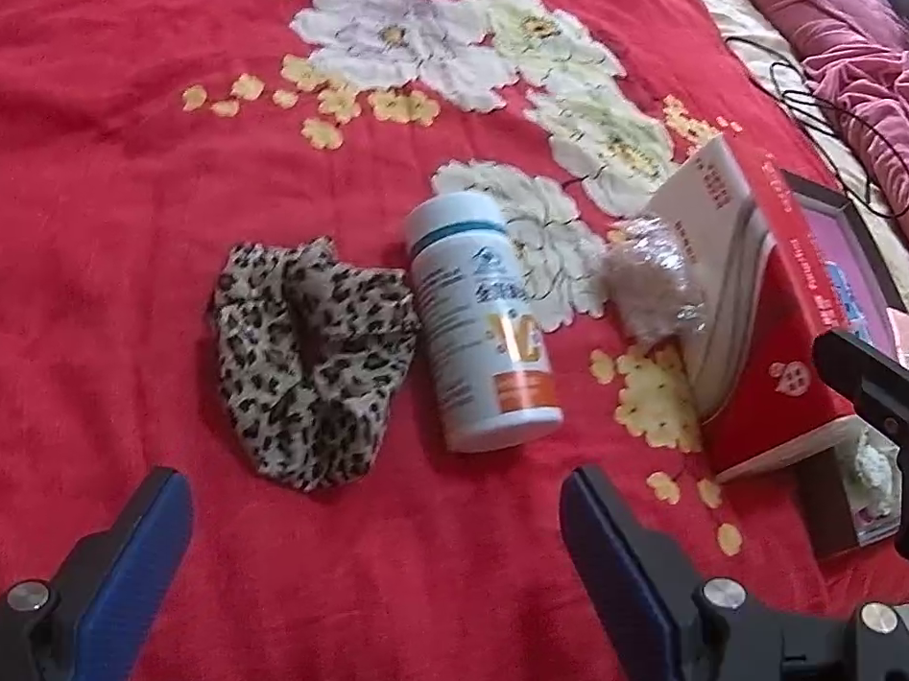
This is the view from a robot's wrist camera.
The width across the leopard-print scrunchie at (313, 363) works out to 7.5 cm.
